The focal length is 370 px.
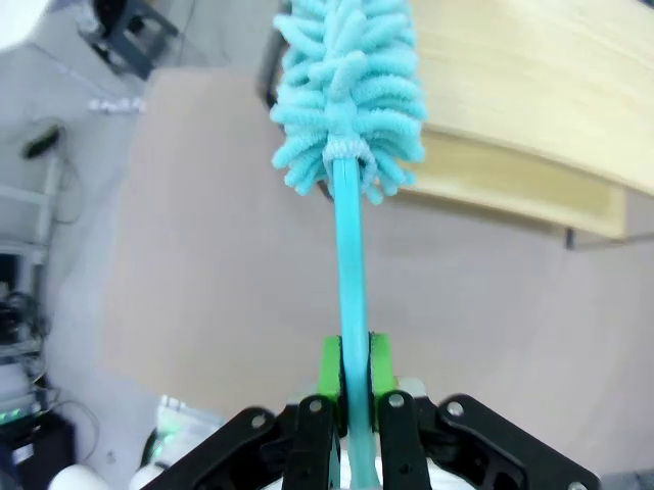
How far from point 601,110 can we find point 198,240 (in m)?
0.584

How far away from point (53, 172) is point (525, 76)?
2217 mm

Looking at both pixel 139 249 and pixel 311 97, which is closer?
pixel 311 97

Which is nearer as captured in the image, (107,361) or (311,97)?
(311,97)

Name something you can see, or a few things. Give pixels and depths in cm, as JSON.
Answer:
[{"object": "duster", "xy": [347, 91], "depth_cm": 13.0}]

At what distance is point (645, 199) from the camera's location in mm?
515

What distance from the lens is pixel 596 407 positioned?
50.8cm

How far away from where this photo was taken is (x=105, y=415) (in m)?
1.539

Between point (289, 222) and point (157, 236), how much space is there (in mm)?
244

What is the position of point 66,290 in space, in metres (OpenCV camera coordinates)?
(-1.392, 0.203, 1.597)

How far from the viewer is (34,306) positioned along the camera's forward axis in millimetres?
1582

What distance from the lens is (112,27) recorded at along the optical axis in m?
1.211

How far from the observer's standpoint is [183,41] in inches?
64.72

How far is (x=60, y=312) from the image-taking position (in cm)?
159.5

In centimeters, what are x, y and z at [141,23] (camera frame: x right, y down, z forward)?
(-108.3, -129.8, 163.2)

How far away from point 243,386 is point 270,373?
0.054 metres

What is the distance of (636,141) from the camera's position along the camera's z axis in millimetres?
204

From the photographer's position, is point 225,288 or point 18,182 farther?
point 18,182
